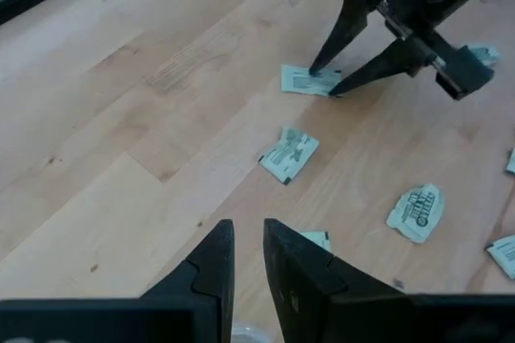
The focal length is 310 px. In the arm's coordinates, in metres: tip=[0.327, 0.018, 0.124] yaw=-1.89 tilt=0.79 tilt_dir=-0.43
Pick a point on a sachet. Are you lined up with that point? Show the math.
Sachet: at (303, 81)
Spot straight below the gripper: (212, 274)
Error right in the picture ≈ 0.091 m
Error up in the picture ≈ 0.188 m
Picture right, in the arm's axes = (cos(yaw), sin(yaw)) = (cos(-1.89), sin(-1.89)) = (-0.314, -0.949)
Picture up, in the arm's axes = (-sin(yaw), cos(yaw)) = (0.949, -0.314)
Move = error right × picture right + error up × picture up = 0.091 × (-0.314, -0.949) + 0.188 × (0.949, -0.314) = (0.150, -0.145) m
Goal = tip + move = (0.327, 0.018) + (0.150, -0.145) = (0.477, -0.127) m
Distance to move = √(0.150² + (-0.145)²) = 0.209 m
Lined up (within 0.02 m)? 0.209 ≥ 0.02, so no
